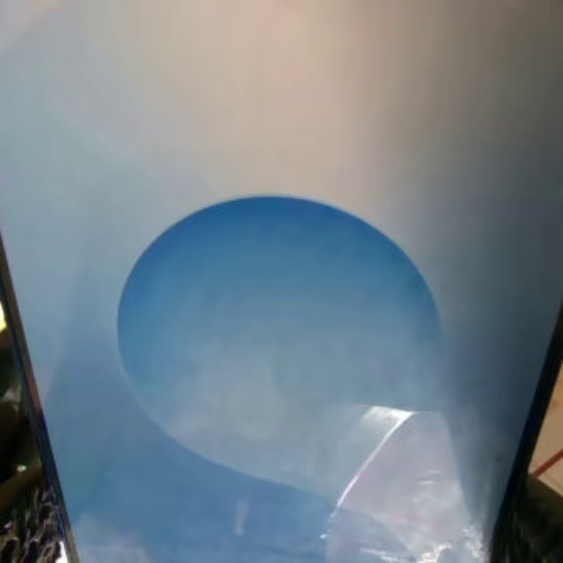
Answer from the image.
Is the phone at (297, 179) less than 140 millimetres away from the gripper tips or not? Yes.
